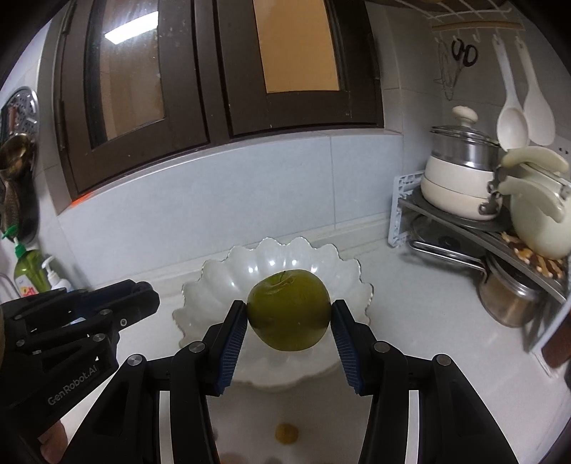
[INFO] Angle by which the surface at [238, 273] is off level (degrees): 52
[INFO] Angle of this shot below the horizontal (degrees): 28
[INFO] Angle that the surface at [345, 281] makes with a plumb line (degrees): 40
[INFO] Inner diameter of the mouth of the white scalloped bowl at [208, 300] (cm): 26.0
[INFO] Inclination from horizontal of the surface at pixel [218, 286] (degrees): 53
